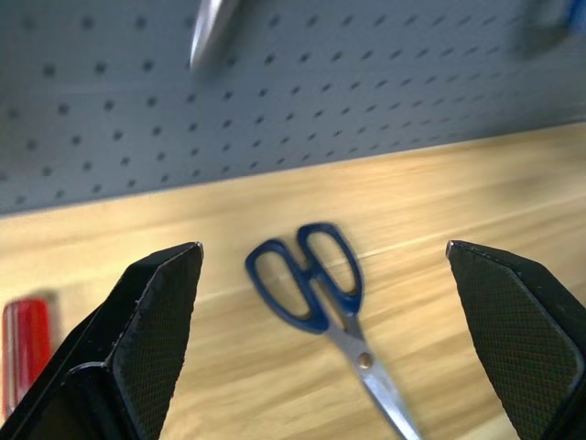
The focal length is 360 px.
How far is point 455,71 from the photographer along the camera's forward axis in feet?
0.972

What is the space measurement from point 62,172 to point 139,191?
55 millimetres

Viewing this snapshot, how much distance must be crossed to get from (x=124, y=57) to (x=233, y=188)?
131 millimetres

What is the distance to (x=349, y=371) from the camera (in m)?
0.237

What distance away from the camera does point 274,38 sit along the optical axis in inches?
8.62

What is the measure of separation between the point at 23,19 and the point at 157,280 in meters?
0.173

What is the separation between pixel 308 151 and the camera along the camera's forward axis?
0.317m

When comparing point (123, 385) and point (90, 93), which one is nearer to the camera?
point (123, 385)

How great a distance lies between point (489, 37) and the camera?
0.905 feet

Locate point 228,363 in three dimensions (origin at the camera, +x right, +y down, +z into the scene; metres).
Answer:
(-0.040, 0.090, 0.228)

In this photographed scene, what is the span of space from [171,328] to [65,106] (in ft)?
0.642

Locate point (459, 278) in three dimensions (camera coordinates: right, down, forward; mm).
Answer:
(46, 16, 99)

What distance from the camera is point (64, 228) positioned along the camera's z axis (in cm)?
26.0

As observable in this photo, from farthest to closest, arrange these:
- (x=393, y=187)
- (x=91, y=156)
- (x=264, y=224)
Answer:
1. (x=393, y=187)
2. (x=264, y=224)
3. (x=91, y=156)

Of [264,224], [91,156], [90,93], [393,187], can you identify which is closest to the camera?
[90,93]

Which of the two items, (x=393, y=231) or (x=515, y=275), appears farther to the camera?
(x=393, y=231)

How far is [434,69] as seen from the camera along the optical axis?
0.285 m

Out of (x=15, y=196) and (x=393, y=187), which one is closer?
(x=15, y=196)

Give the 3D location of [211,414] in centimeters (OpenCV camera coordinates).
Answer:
(-4.8, 11.4, 21.0)

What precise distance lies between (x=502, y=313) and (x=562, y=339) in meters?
0.017

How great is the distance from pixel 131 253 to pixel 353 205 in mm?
182

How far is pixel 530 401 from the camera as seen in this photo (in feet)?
0.225

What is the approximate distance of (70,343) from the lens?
62mm
